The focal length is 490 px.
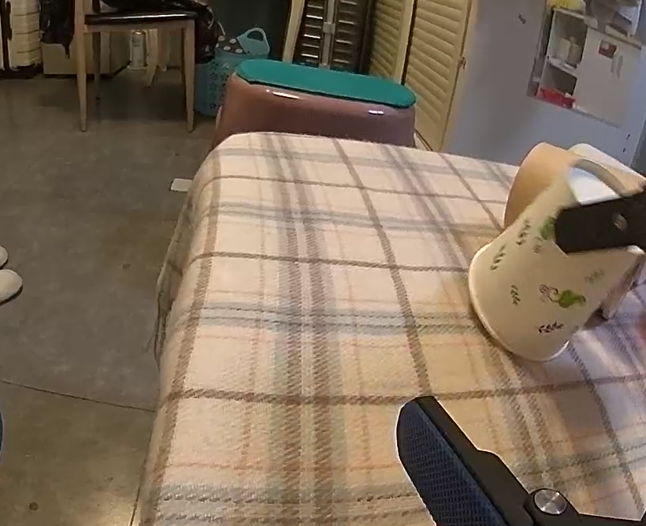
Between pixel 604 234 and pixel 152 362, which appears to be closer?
pixel 604 234

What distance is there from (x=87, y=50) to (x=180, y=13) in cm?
78.4

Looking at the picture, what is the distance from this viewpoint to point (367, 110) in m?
0.727

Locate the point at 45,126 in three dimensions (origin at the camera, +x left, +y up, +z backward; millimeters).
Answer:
(1057, 545, -1612)

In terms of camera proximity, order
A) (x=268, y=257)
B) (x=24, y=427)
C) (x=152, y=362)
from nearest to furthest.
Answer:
(x=268, y=257)
(x=24, y=427)
(x=152, y=362)

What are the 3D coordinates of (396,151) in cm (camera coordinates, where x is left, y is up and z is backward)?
(-6.7, 9.5, -41.6)

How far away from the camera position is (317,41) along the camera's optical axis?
2173 mm

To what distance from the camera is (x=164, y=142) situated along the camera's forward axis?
163.6 cm

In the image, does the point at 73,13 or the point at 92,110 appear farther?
the point at 92,110

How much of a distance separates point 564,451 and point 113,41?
8.648 ft

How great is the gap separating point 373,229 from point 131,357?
0.667 metres

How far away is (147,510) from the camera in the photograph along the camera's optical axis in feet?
0.432

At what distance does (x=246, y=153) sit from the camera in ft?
1.180

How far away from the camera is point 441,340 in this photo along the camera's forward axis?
0.226m

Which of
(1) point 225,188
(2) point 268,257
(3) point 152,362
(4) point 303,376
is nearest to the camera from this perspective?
(4) point 303,376

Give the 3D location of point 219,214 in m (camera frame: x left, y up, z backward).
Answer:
(0.060, 0.028, -0.278)

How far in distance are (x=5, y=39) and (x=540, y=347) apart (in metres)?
2.781

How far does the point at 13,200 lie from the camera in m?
1.149

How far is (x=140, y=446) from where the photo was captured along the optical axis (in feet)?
2.205

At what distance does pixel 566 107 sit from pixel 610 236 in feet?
4.385

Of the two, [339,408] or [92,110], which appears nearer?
[339,408]

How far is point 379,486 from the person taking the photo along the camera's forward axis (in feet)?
0.509

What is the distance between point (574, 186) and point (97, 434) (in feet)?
2.378
